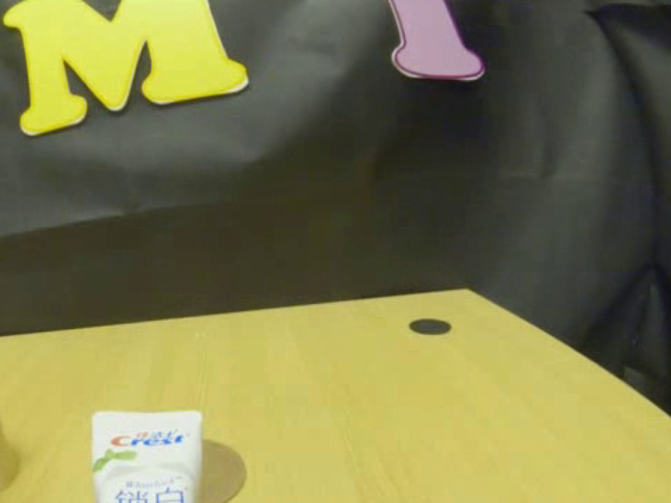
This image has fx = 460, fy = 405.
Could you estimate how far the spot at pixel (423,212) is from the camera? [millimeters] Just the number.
631
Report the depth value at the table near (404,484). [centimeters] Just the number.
25.6
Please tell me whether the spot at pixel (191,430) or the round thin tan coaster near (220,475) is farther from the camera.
round thin tan coaster near (220,475)
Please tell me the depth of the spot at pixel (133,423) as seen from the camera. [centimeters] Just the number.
14.2
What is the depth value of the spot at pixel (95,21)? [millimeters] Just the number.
550
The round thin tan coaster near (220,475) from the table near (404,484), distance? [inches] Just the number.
5.0
